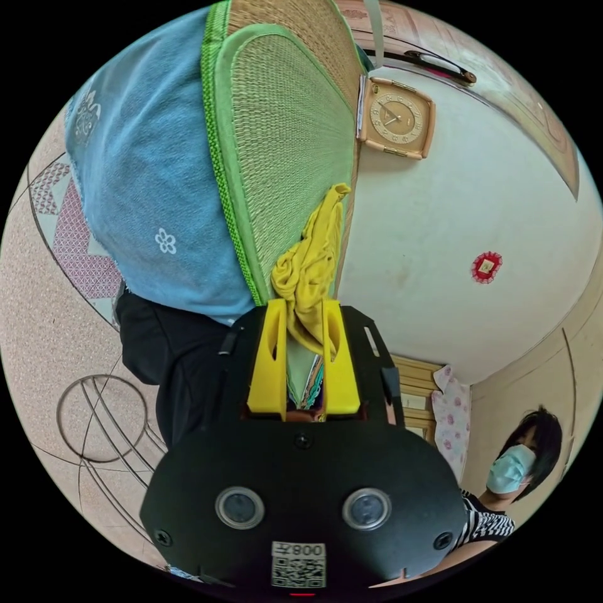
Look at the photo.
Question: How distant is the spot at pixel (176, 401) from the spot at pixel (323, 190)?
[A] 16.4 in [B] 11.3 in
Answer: A

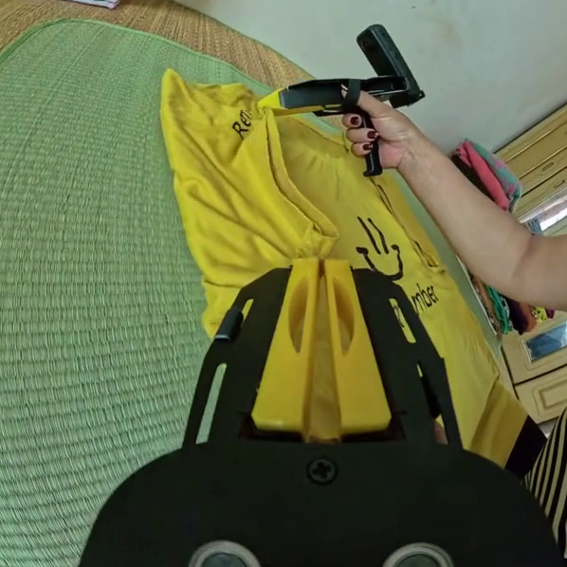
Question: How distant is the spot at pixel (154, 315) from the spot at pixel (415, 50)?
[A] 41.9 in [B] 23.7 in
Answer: A

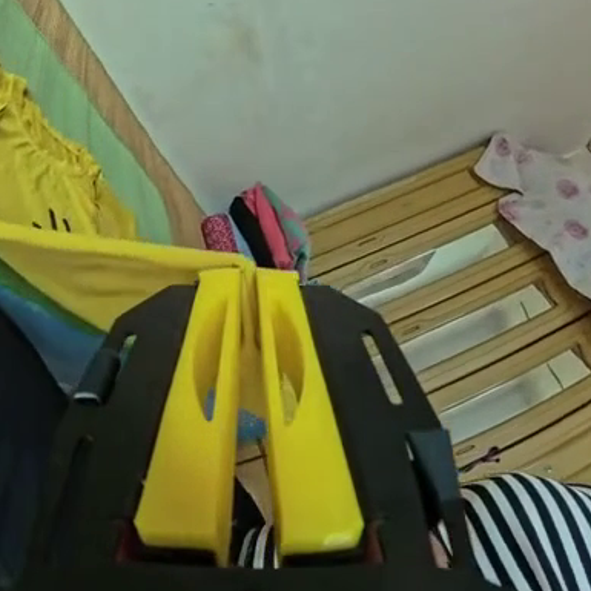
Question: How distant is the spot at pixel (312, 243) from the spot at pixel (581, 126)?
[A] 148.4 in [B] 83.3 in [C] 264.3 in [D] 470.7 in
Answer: B

